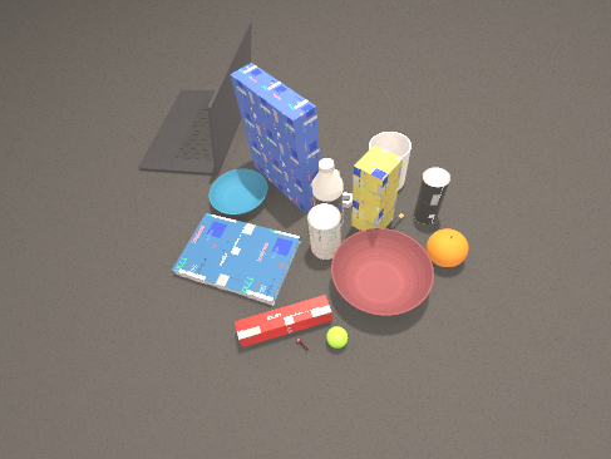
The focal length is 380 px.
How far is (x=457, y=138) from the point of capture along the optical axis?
103.3cm

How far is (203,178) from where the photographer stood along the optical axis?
1030 millimetres

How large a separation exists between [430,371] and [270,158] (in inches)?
22.15

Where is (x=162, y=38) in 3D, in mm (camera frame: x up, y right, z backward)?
(753, -564, -1495)

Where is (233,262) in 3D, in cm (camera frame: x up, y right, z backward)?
(-7.4, -15.9, -84.2)

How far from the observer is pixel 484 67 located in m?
1.195

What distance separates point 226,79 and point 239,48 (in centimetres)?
11.4

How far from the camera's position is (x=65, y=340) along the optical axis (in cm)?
78.6

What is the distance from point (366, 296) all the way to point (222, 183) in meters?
0.468

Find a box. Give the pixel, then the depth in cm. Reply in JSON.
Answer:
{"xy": [279, 133], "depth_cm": 78.6}

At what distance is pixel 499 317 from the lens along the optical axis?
75.0cm

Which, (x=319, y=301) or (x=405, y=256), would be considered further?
(x=405, y=256)

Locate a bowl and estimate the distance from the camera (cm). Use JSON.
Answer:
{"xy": [382, 271], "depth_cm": 82.1}

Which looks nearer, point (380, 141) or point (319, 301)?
point (319, 301)

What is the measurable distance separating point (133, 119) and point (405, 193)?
879 mm

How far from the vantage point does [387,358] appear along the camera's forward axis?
2.363 ft

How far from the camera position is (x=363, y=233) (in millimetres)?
821

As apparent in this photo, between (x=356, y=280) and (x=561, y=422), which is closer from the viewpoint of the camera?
(x=561, y=422)

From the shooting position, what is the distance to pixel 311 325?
760 millimetres
